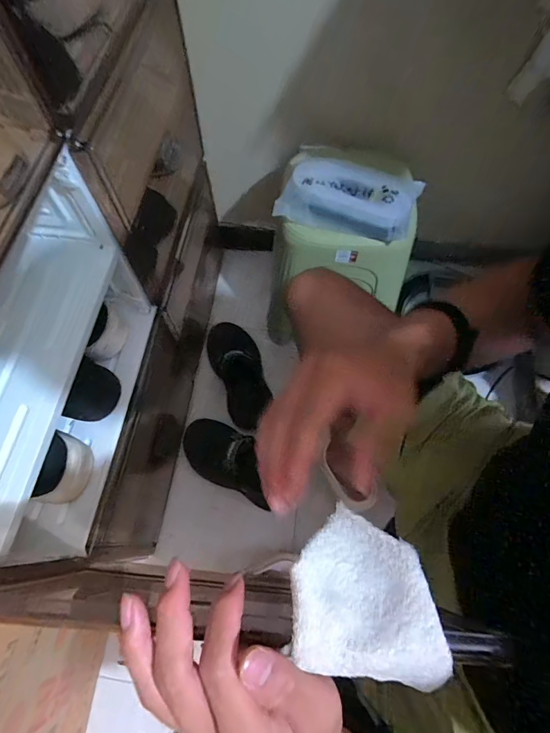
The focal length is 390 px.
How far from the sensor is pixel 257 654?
20.6 centimetres

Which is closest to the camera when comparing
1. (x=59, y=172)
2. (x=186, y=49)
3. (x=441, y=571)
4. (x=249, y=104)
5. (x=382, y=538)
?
(x=382, y=538)

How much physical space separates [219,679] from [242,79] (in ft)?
2.809

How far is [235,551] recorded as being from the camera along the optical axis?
893 millimetres

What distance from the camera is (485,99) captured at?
72.7cm

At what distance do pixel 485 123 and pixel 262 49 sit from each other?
49.1 cm

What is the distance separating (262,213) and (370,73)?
1.607 ft

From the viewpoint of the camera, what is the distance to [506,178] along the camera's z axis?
3.130 ft

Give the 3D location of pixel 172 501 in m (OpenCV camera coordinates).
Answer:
(-0.234, 0.305, 0.892)

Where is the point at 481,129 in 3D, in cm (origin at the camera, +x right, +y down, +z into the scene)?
(43.5, -50.4, 81.6)

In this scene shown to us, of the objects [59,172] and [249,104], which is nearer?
[59,172]

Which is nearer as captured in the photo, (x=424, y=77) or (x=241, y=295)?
(x=424, y=77)

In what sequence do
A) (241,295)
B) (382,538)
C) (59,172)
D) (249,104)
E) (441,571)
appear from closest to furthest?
(382,538), (59,172), (441,571), (249,104), (241,295)

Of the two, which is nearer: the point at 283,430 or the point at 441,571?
the point at 283,430

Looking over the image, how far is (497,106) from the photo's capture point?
2.434ft

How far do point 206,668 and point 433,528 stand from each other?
1.195 feet

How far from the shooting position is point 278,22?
54.3cm

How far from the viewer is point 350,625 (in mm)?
226

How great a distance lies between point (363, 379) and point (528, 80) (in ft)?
2.428

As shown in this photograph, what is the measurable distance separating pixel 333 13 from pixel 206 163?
472mm

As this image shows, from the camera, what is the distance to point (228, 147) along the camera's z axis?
88.8 cm

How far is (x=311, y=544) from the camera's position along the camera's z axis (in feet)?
0.830

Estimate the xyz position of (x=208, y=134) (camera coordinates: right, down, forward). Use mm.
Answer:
(-153, -530, 854)
